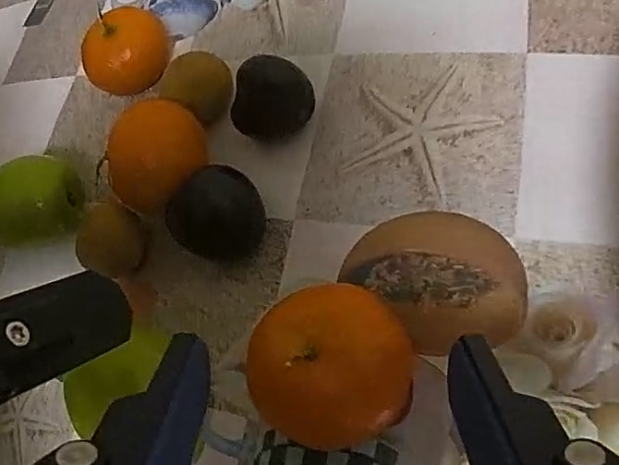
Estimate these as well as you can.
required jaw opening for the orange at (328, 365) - 3.8cm
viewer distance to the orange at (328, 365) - 11.8cm
